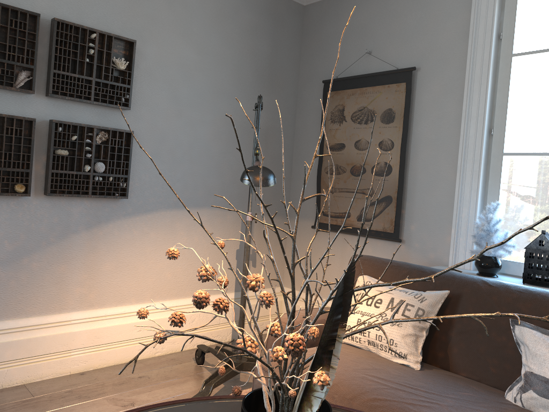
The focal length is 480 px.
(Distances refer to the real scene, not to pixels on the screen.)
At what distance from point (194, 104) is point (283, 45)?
979 mm

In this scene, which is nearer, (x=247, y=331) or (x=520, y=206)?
(x=520, y=206)

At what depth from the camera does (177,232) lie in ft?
10.6

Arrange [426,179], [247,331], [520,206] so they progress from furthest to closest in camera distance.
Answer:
1. [247,331]
2. [426,179]
3. [520,206]

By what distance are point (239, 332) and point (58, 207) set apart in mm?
2075

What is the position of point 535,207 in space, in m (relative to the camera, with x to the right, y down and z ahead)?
(1.41, 0.02, 2.58)

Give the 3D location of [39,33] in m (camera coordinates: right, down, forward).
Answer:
(-1.26, -0.91, 2.55)

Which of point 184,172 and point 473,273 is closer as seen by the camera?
point 473,273

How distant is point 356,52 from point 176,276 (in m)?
2.04

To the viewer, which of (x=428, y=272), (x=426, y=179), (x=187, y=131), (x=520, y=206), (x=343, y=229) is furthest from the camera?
(x=187, y=131)

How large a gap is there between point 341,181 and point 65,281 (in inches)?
76.5

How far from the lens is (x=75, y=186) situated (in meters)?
2.71

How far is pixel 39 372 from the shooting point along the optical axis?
2646 mm

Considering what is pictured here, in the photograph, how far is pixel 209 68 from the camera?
130 inches

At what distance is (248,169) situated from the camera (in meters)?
1.95

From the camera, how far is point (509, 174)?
8.81ft

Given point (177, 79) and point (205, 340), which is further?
point (205, 340)

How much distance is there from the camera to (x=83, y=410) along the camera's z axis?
93.0 inches

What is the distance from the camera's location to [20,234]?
2566 mm

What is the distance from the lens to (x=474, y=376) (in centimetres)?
207

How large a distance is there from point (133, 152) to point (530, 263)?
2.33 m

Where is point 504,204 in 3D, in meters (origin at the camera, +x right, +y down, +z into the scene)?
(1.31, 0.01, 2.70)

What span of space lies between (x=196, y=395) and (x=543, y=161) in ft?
7.14
